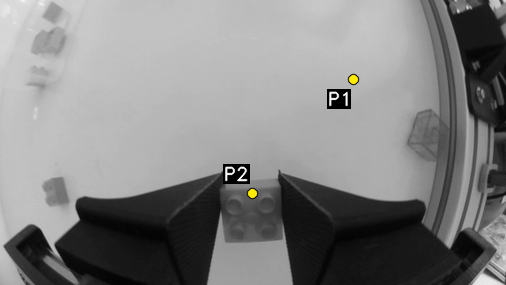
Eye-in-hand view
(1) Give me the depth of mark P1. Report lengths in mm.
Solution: It's about 135 millimetres away.
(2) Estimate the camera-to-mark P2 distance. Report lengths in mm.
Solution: I'd estimate 95 millimetres.
